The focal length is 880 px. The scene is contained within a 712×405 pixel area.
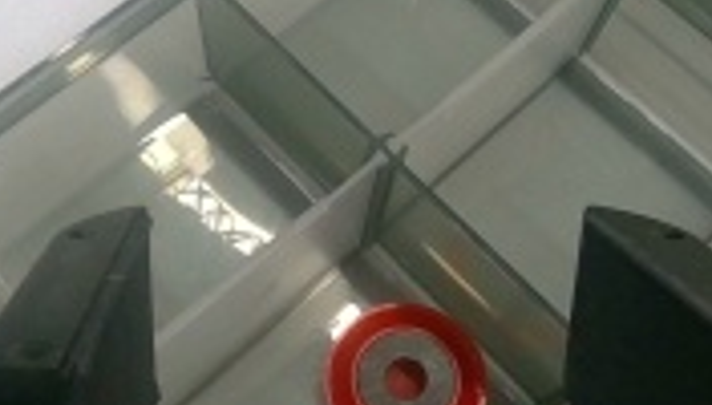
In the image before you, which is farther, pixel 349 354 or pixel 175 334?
pixel 349 354

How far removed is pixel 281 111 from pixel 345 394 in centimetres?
5.4

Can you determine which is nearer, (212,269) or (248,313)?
(248,313)

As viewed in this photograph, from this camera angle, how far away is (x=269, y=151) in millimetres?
181

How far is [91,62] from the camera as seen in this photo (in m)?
0.148

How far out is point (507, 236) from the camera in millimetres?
179

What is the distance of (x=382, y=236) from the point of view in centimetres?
16.9

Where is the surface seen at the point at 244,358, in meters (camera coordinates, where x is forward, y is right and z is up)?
(0.165, -0.021, -0.030)

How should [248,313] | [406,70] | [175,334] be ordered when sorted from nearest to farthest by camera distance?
[175,334], [248,313], [406,70]

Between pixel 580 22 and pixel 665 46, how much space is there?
0.123 ft

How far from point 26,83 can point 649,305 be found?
3.96 inches

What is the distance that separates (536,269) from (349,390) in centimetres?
4.6

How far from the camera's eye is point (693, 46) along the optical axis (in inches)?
7.82

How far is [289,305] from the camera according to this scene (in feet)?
0.549

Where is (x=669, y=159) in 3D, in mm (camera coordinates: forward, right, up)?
(188, 64, 9)

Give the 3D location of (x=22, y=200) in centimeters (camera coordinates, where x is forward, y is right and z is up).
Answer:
(15.9, -6.2, 0.0)

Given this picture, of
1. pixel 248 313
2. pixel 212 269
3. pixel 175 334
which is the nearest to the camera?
pixel 175 334

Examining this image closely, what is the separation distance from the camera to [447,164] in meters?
0.179

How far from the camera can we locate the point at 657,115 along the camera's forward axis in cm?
19.2

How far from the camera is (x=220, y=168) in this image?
17.9 centimetres

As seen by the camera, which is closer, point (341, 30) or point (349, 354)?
point (349, 354)

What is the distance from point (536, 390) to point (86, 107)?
0.313ft

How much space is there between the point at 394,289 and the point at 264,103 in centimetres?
4.4
